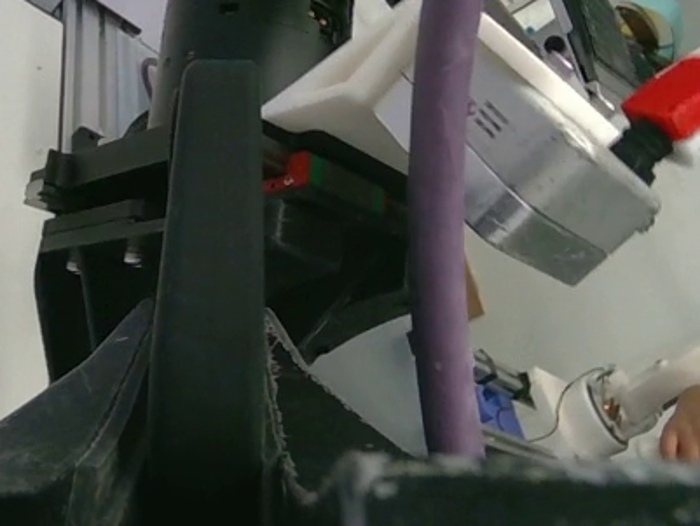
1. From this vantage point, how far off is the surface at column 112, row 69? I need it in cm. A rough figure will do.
75 centimeters
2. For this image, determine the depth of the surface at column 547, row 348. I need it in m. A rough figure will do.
2.61 meters
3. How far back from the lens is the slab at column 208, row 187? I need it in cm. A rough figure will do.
9 centimeters
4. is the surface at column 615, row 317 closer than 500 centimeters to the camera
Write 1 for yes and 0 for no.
1
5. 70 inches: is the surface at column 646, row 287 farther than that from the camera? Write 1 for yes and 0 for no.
1
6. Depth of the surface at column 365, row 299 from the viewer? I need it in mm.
194 millimeters
